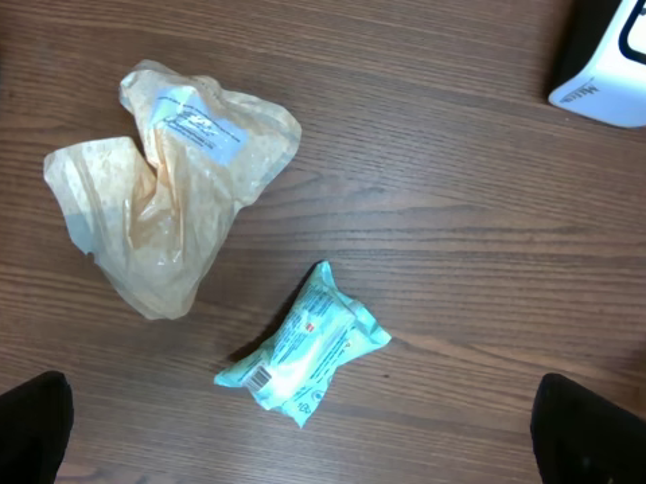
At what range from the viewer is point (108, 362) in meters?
0.36

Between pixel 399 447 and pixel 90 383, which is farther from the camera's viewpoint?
pixel 399 447

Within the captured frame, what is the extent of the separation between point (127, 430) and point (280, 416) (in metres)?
0.13

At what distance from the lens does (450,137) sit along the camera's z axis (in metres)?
0.38

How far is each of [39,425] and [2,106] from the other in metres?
0.36

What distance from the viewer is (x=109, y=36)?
344 millimetres

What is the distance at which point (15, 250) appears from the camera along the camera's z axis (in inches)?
13.59

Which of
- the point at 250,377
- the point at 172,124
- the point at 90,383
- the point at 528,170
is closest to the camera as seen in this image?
the point at 172,124

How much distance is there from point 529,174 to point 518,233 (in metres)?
0.05

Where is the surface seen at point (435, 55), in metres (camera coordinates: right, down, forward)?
(0.095, -0.159, 0.377)

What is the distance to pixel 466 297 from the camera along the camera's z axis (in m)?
0.39

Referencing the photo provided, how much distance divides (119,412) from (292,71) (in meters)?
0.33

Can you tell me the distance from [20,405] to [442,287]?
1.157ft

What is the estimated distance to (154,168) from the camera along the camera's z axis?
1.025 ft

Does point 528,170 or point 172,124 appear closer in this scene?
point 172,124

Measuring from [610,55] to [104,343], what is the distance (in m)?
0.45

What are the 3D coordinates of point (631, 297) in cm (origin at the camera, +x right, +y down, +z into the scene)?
(28.2, 5.1, 41.3)

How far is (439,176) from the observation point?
384 mm

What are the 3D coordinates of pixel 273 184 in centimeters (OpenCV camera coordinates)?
(-4.2, -4.8, 36.7)

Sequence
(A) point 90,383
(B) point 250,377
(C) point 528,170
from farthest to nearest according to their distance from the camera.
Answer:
(C) point 528,170 → (A) point 90,383 → (B) point 250,377

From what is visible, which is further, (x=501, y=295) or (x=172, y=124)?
(x=501, y=295)

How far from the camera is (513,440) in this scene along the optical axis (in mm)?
408

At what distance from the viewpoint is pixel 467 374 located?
15.69 inches
